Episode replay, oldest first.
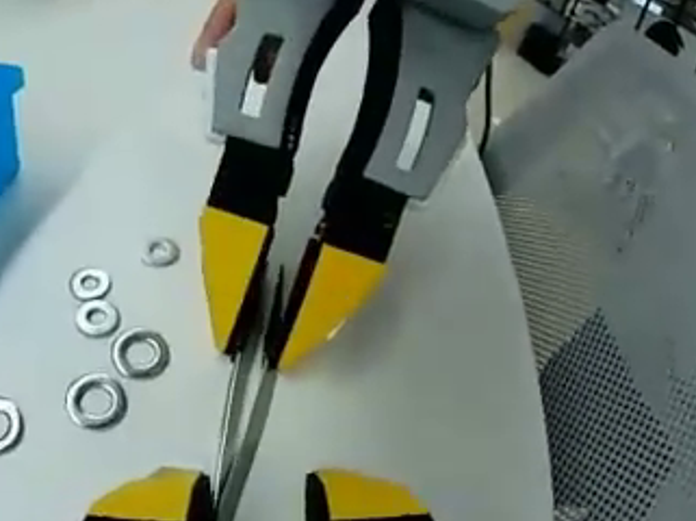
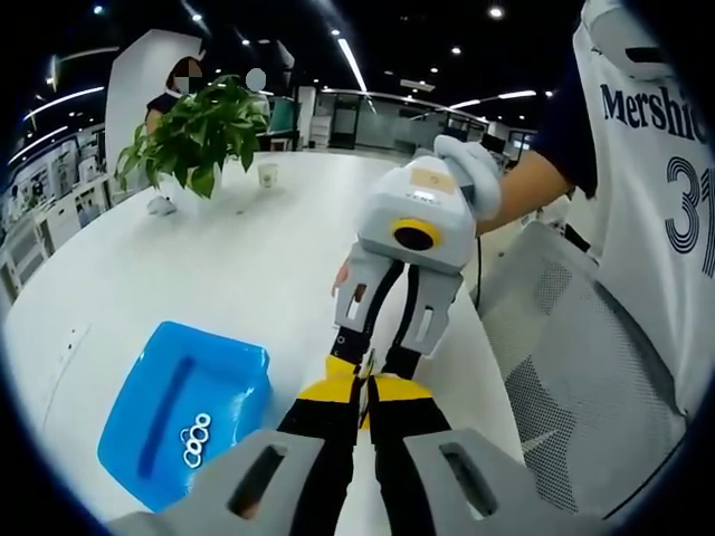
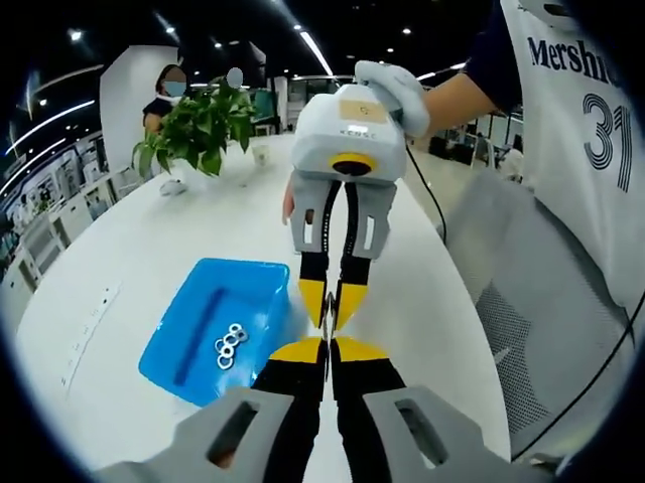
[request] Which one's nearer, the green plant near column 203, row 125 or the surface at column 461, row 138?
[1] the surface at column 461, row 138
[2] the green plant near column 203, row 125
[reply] [2]
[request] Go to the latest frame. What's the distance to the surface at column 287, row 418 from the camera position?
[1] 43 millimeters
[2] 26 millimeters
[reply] [1]
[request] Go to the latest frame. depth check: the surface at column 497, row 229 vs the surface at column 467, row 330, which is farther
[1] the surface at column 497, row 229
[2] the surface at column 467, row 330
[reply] [1]
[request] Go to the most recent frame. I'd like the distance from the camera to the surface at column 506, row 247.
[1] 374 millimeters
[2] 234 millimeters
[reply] [2]
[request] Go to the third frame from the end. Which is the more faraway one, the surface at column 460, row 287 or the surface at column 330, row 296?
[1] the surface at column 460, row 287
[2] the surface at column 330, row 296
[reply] [1]
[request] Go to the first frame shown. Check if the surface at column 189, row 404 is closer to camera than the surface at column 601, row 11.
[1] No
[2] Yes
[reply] [2]
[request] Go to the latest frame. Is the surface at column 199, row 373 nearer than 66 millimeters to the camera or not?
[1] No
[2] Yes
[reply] [1]
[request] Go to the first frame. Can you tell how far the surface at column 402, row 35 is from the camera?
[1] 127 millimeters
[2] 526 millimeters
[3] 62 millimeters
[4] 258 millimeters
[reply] [1]
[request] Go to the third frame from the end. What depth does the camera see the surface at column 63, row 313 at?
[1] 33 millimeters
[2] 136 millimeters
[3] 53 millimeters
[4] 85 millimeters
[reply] [2]
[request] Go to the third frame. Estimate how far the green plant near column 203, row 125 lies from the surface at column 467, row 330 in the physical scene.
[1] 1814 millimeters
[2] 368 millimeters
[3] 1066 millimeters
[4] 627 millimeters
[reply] [4]
